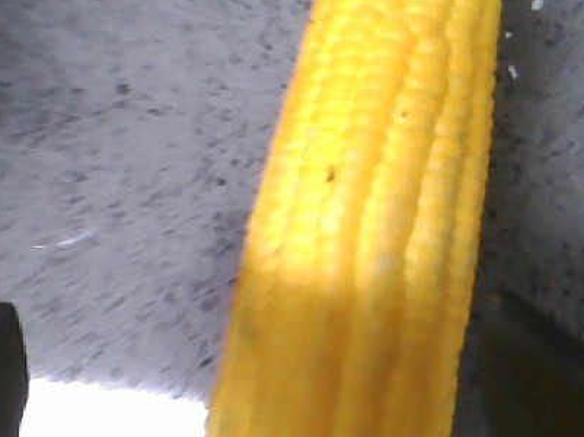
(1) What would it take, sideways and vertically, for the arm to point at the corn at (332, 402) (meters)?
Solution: 0.016 metres to the right, 0.019 metres down
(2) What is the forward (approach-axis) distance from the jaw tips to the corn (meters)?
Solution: around 0.010 metres
